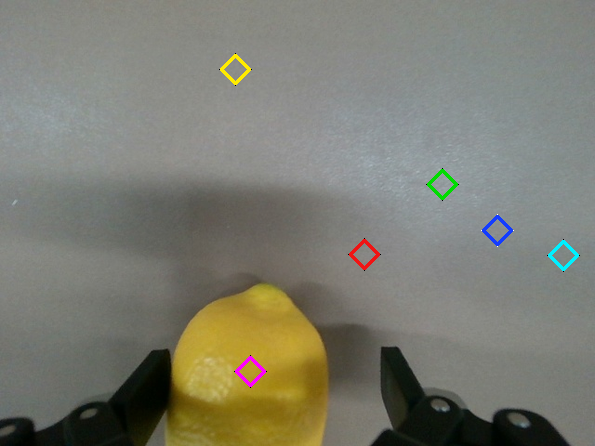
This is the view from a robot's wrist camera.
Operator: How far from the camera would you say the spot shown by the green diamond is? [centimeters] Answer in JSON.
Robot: {"estimate_cm": 16.2}
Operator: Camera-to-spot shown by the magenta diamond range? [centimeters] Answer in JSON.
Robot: {"estimate_cm": 12.2}
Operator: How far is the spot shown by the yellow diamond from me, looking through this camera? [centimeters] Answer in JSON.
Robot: {"estimate_cm": 15.9}
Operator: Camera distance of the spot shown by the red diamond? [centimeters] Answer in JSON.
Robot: {"estimate_cm": 16.6}
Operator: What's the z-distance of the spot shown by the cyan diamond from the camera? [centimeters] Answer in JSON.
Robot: {"estimate_cm": 16.4}
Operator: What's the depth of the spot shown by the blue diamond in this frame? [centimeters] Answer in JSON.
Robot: {"estimate_cm": 16.4}
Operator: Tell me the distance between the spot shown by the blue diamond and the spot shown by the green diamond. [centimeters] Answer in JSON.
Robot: {"estimate_cm": 3.3}
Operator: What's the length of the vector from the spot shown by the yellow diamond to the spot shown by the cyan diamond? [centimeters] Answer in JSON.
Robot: {"estimate_cm": 17.1}
